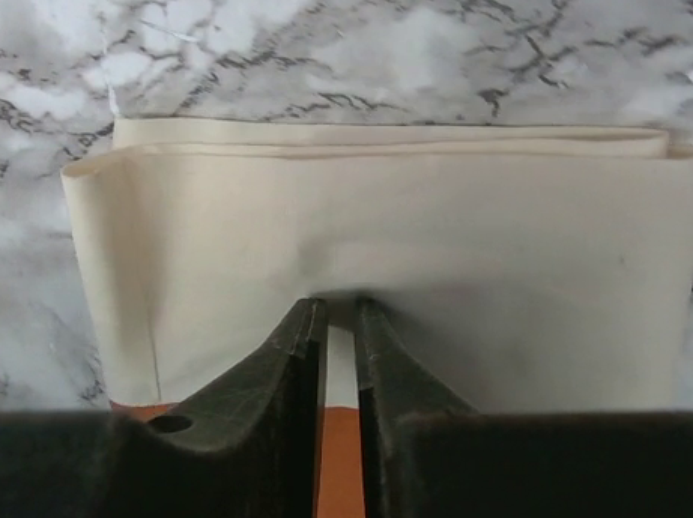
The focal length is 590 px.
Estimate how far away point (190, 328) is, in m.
0.172
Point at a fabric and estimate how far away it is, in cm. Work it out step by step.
Location: (525, 252)
Edge pixels: (78, 260), (692, 270)
Apparent span = √((692 − 78)² + (270 − 260)²) = 614 px
Real span ≈ 14.9 cm
Depth = focal length × real span / apparent span = 590 × 14.9 / 614 = 14.3 cm
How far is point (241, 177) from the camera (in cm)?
14.9
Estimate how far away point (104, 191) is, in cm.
15.3
